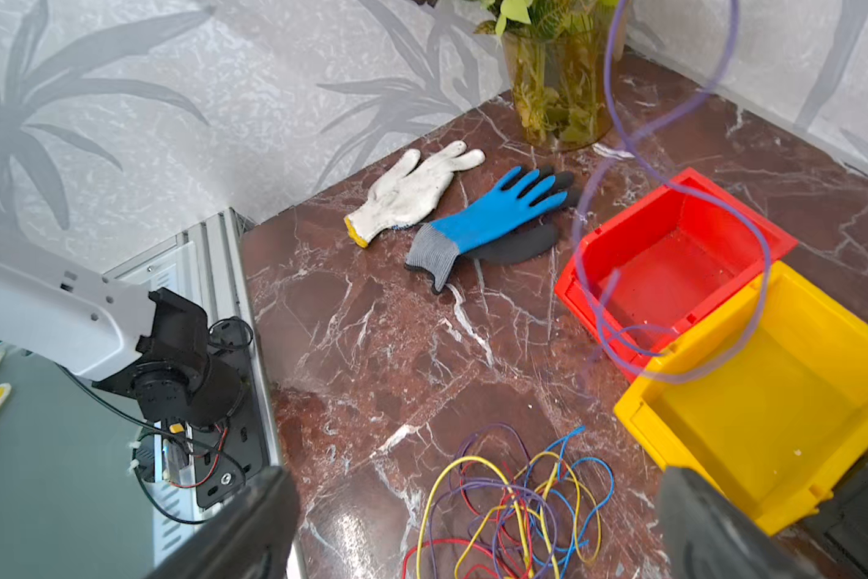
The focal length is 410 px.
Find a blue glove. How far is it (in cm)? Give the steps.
Pixel: (515, 202)
Endpoints: (417, 269), (546, 175)
Size in the image = √((546 − 417)² + (269 − 175)²) = 160 px
Real size ≈ 20.8 cm
Depth = focal length × real size ÷ size in the image = 410 × 20.8 ÷ 160 = 53.3 cm
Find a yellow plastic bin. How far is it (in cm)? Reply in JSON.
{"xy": [777, 422], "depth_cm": 35.4}
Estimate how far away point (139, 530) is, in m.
0.405
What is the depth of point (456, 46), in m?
0.697
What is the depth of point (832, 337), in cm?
33.3
